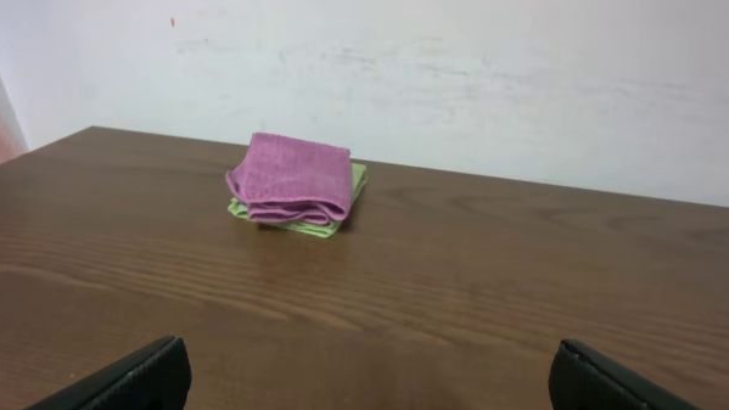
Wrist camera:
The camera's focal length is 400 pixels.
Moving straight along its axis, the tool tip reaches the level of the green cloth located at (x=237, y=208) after 13.4 inches.
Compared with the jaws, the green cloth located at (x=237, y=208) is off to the left.
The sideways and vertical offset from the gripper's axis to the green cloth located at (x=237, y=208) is 5.8 inches to the left and 4.5 inches down.
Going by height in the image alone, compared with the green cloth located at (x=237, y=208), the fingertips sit lower.
